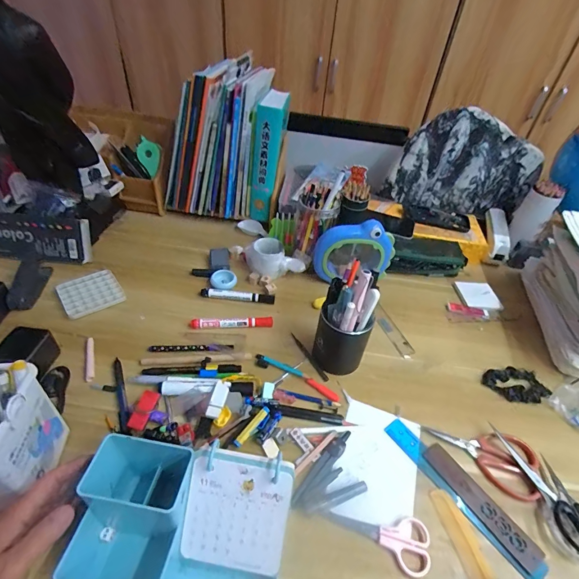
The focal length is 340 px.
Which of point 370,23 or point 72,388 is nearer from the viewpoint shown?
point 72,388

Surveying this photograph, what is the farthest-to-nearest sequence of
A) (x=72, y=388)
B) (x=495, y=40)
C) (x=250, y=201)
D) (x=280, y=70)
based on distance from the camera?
(x=280, y=70)
(x=495, y=40)
(x=250, y=201)
(x=72, y=388)

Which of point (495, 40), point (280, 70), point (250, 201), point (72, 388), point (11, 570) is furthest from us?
point (280, 70)

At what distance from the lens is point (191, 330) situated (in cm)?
58.3

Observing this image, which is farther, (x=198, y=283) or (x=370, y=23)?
(x=370, y=23)

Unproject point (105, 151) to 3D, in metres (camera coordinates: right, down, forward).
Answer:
(-0.441, -0.331, 0.816)

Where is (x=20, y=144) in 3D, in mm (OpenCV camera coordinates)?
(-632, -342, 801)

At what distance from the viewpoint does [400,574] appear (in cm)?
35.1

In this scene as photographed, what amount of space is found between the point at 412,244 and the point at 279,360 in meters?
0.42

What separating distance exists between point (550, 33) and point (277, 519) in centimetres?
151.0

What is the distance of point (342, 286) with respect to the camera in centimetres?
48.0

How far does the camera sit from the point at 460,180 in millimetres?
858

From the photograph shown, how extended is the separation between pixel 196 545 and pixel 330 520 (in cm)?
14.8

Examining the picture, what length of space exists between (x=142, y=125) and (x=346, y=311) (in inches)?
30.82

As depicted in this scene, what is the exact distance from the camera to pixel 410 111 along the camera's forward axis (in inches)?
49.85

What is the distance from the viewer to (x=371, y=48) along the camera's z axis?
4.030 ft

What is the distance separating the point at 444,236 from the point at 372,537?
2.071 feet

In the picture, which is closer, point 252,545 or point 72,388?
point 252,545

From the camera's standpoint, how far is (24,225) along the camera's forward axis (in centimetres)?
67.6

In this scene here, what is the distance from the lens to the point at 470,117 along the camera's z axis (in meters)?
0.79

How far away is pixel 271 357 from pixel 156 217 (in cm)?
53.2

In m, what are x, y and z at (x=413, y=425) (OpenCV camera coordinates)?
(0.175, 0.192, 0.481)

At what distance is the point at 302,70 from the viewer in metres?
1.30
